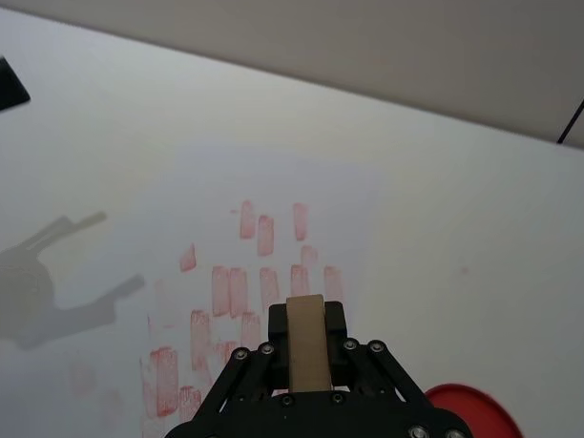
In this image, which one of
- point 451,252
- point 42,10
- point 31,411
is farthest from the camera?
point 42,10

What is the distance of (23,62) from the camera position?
1.538ft

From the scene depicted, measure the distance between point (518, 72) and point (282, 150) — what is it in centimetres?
26.9

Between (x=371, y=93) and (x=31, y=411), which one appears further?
(x=371, y=93)

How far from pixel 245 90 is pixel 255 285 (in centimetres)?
26.8

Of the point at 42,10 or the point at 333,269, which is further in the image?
the point at 42,10

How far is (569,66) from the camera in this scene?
376mm

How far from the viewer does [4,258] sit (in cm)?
31.0

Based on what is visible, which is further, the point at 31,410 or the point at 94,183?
the point at 94,183

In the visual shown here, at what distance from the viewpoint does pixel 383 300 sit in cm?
29.5

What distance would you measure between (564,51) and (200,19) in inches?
17.11

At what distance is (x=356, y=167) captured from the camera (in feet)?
1.252

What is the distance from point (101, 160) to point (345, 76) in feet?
1.002

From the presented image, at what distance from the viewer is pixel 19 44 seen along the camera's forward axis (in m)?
0.494

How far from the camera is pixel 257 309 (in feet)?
0.932

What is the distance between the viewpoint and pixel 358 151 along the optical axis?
39.7cm

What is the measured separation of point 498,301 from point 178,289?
0.253 m

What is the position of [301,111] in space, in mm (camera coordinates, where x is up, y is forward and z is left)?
(126, 437, -11)

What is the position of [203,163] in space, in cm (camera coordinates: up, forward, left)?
(5.5, 37.4, 8.8)

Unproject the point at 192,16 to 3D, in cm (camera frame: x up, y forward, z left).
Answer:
(27.6, 50.8, 13.6)

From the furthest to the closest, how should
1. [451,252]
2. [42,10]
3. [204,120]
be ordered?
[42,10] > [204,120] > [451,252]

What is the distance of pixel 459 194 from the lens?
1.190 ft
